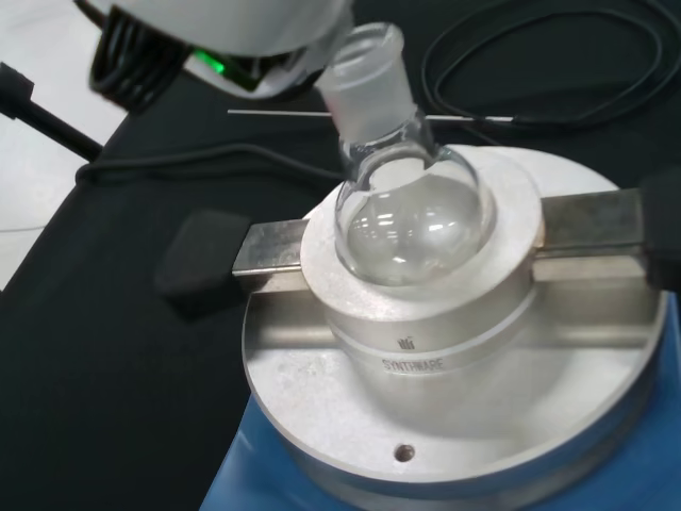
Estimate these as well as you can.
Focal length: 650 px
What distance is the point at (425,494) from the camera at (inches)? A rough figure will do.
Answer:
7 in
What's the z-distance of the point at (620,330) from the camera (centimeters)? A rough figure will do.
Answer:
19 cm
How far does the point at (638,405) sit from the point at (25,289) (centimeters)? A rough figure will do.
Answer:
41 cm
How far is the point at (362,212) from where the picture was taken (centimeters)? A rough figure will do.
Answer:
19 cm
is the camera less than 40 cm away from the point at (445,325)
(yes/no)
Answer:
yes
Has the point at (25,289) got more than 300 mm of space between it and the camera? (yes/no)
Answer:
yes
